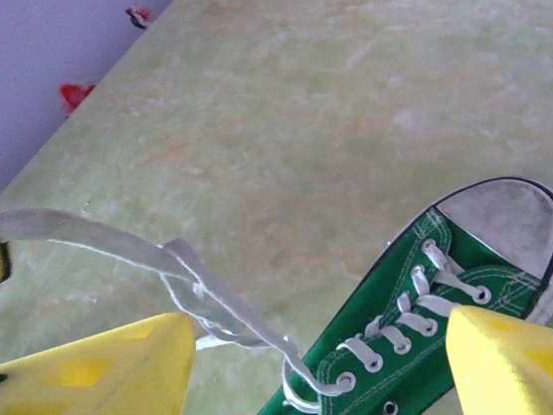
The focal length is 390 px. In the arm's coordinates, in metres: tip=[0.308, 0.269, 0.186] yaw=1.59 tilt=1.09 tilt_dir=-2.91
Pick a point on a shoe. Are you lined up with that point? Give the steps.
Shoe: at (431, 331)
Going straight down, the gripper lands at: (422, 388)
Offset right in the picture ≈ 0.010 m
Offset up in the picture ≈ 0.025 m
Picture right, in the arm's axes = (cos(yaw), sin(yaw)) = (cos(1.59), sin(1.59)) = (-0.019, 1.000)
Picture up, in the arm's axes = (-sin(yaw), cos(yaw)) = (-1.000, -0.019)
Move = offset right × picture right + offset up × picture up = 0.010 × (-0.019, 1.000) + 0.025 × (-1.000, -0.019) = (-0.025, 0.010) m
Goal = tip + move = (0.308, 0.269) + (-0.025, 0.010) = (0.283, 0.279) m
Length of the move = √((-0.025)² + 0.010²) = 0.027 m
Lined up (within 0.02 m)? 0.027 ≥ 0.02, so no
